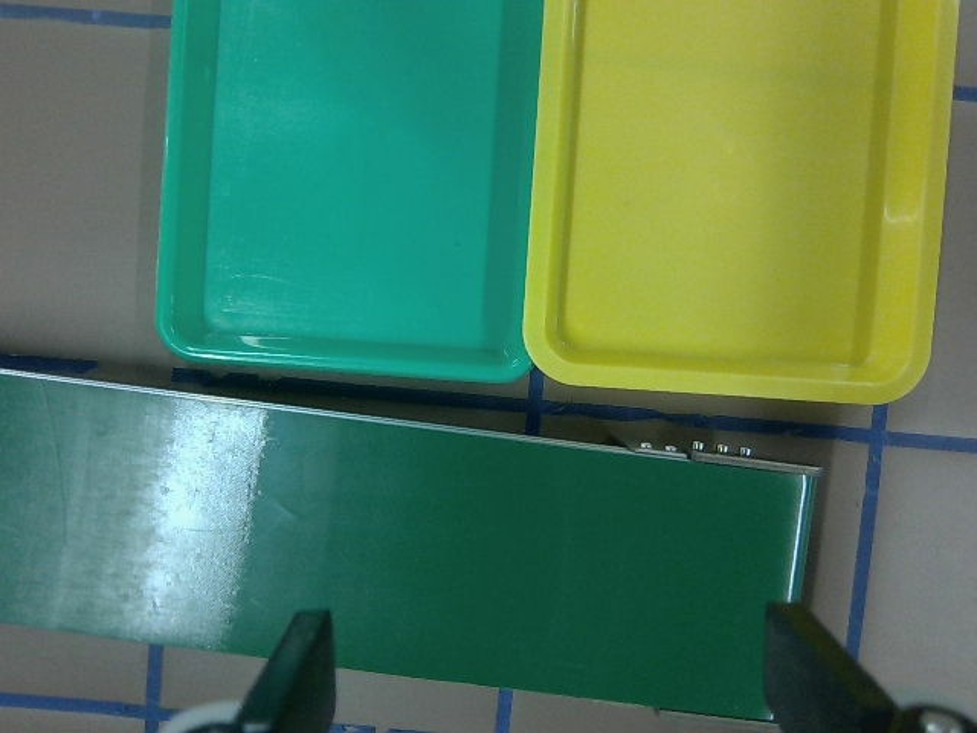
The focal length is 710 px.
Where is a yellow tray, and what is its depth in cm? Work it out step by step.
Location: (738, 184)
Edge pixels: (534, 177), (941, 204)
Size in pixels = √((941 - 534)² + (204 - 177)²) = 408 px
Physical size ≈ 26.6 cm
Distance = focal length · physical size / size in pixels = 710 · 26.6 / 408 = 46.3 cm
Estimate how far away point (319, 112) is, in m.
0.48
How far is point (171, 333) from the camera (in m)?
0.46
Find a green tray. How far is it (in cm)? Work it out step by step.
Location: (347, 182)
Edge pixels: (165, 178), (529, 191)
Size in pixels = √((529 - 165)² + (191 - 178)²) = 364 px
Physical size ≈ 23.8 cm
Distance = focal length · physical size / size in pixels = 710 · 23.8 / 364 = 46.4 cm
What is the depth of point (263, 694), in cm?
11.3
